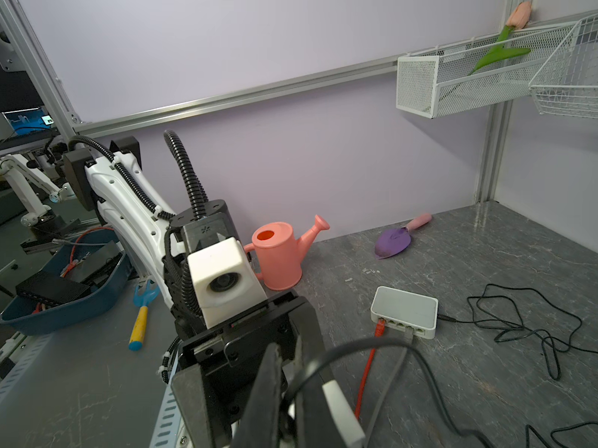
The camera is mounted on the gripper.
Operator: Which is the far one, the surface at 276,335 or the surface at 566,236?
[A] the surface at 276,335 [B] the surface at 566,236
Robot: [B]
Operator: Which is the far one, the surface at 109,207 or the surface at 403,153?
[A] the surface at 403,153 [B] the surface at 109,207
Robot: [A]
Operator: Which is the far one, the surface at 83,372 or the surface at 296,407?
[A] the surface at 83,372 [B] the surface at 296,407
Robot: [A]
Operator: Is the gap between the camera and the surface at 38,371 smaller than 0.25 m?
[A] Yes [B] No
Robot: [B]
